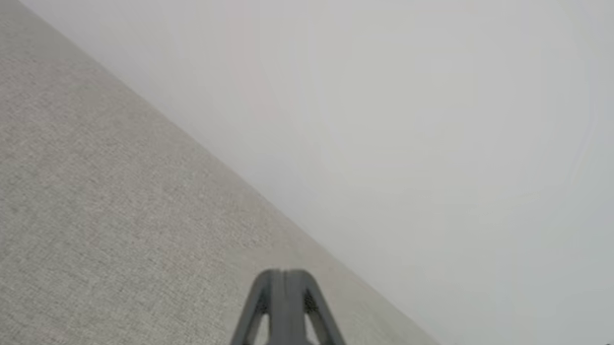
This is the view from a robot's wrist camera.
Is the spot at (x=489, y=268) less than 30 cm away from where the picture was taken? Answer yes or no.
Answer: No
The spot at (x=111, y=270): less than 10 cm from camera? Answer yes or no.
Answer: No
From where this photo was taken, how far away is the spot at (x=462, y=173)? Give it in centimetres. Roughly is fine.
Answer: 65 cm
So how far away from us is the spot at (x=497, y=84) in this picture? Give it in centimetres. Roughly is fine.
Answer: 60 cm
